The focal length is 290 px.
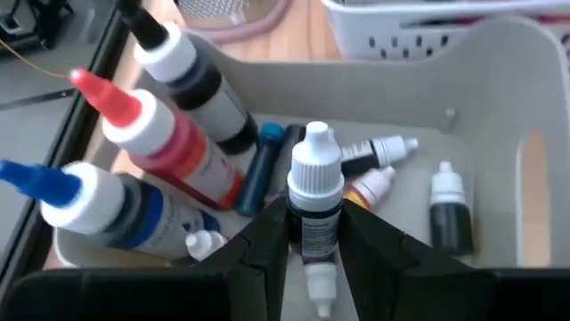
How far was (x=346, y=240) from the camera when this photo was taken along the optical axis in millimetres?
91

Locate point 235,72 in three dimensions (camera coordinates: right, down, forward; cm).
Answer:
(-3.4, -5.9, 18.9)

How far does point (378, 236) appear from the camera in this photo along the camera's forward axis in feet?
0.239

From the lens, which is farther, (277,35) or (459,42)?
(277,35)

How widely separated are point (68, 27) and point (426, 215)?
3086 mm

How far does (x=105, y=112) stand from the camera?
0.118 metres

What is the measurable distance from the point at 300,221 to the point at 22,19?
118.29 inches

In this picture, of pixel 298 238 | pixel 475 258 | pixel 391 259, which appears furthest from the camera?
pixel 475 258

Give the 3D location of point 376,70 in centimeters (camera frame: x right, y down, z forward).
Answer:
(4.9, -5.0, 15.7)

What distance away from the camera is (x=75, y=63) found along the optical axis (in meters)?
2.070

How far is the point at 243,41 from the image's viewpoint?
0.279 meters

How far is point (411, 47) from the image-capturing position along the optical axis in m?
0.140

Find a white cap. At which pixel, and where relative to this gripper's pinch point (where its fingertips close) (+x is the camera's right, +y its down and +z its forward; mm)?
(313, 201), offset (-2, -8, -22)

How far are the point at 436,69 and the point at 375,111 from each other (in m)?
0.048

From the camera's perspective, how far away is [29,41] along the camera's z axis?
7.231ft

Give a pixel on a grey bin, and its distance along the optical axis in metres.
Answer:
(499, 106), 0.136 metres

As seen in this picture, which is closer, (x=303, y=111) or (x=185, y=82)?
(x=185, y=82)

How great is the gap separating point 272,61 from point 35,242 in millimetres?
239

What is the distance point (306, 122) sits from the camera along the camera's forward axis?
212mm
